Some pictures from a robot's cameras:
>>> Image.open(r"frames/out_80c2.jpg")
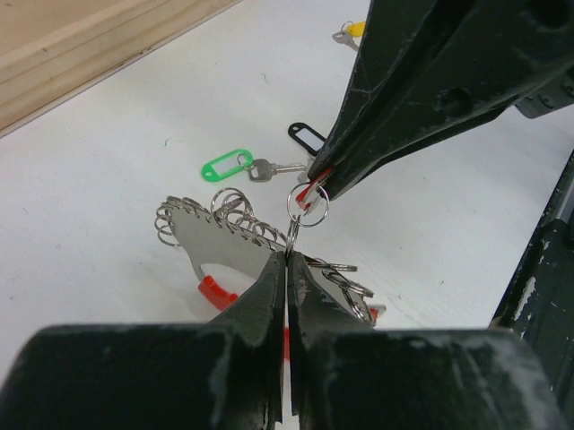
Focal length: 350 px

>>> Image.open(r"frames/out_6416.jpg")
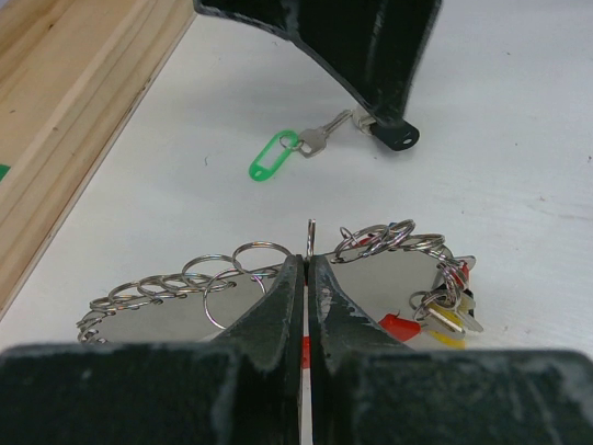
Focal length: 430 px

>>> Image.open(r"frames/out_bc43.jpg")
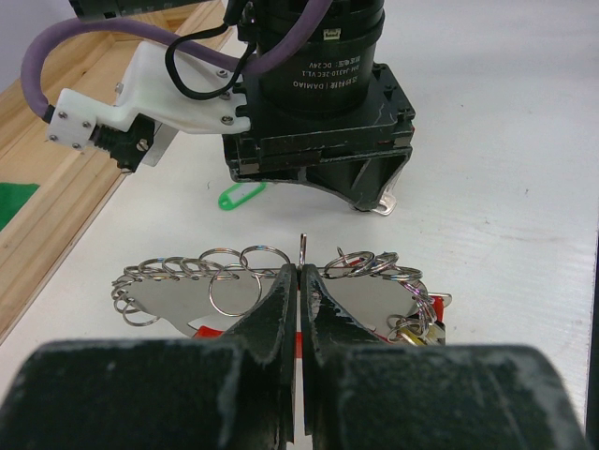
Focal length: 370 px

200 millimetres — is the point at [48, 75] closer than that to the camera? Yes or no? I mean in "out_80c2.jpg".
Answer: no
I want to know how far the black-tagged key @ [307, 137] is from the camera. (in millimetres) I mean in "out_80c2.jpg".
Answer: Looks like 338 millimetres.
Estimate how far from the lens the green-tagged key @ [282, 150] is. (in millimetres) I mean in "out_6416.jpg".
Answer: Estimated at 323 millimetres.
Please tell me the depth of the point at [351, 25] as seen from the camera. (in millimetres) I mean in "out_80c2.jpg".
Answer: Approximately 459 millimetres.
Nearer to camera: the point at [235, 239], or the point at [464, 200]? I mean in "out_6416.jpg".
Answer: Closer: the point at [464, 200]
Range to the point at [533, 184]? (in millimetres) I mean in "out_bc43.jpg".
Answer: Somewhere near 262 millimetres.
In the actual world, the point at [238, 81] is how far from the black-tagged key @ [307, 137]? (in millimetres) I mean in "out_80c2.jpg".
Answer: 106 millimetres
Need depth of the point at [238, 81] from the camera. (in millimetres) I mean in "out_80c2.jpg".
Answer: Approximately 375 millimetres.
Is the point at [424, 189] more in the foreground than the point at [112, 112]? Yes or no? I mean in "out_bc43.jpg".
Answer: no
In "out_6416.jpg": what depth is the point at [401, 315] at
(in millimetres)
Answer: Its depth is about 179 millimetres.
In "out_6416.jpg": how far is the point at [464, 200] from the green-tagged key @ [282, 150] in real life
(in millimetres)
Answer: It's about 137 millimetres.
